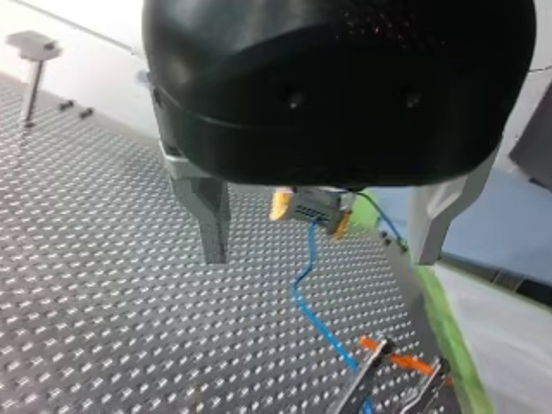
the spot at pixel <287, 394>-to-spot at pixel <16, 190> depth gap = 11 centimetres
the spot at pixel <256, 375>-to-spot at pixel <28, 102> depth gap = 24 centimetres
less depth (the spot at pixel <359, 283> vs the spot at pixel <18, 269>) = The spot at pixel <18, 269>
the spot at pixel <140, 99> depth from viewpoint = 126 centimetres
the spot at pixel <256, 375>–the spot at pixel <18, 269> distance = 20 centimetres
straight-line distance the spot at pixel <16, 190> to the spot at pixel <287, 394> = 32 centimetres
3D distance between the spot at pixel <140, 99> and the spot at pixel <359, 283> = 82 centimetres
